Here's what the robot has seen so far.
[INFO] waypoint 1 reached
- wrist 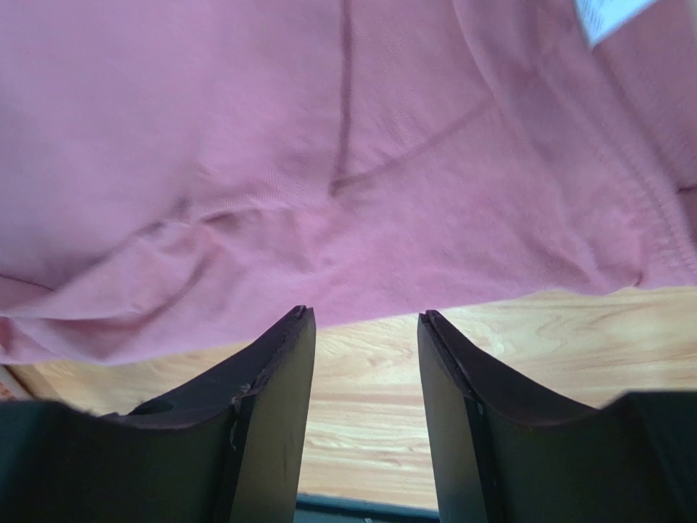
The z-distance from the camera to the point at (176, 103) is 0.254 m.
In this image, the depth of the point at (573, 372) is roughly 0.248 m.
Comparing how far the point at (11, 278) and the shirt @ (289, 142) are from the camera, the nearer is the shirt @ (289, 142).
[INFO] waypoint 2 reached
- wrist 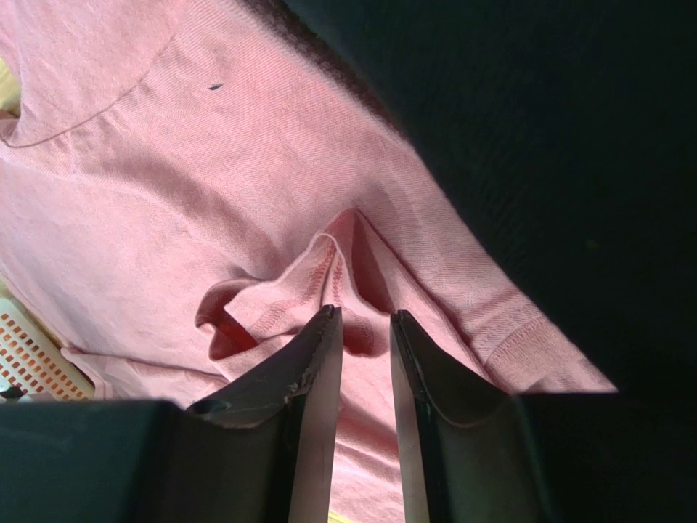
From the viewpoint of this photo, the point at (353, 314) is 0.181 m away.
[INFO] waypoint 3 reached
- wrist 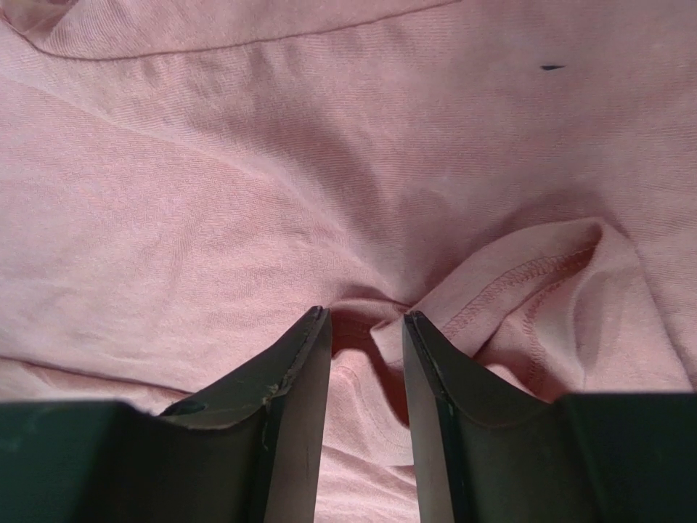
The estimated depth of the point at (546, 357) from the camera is 0.153 m.
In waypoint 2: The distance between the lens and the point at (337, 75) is 0.138 m.
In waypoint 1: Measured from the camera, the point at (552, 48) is 0.172 m away.
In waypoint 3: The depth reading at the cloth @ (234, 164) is 0.158 m.
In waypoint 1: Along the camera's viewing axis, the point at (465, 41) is 0.183 m out.
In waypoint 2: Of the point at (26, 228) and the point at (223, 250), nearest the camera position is the point at (223, 250).
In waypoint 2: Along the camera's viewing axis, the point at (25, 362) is 0.582 m out.
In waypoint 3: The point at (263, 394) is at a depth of 0.080 m.
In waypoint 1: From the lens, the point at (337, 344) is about 0.310 m away.
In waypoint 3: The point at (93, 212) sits 0.208 m from the camera.
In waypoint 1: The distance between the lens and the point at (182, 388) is 0.086 m.
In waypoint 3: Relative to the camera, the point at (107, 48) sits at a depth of 0.135 m.
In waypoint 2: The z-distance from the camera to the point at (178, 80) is 0.176 m.
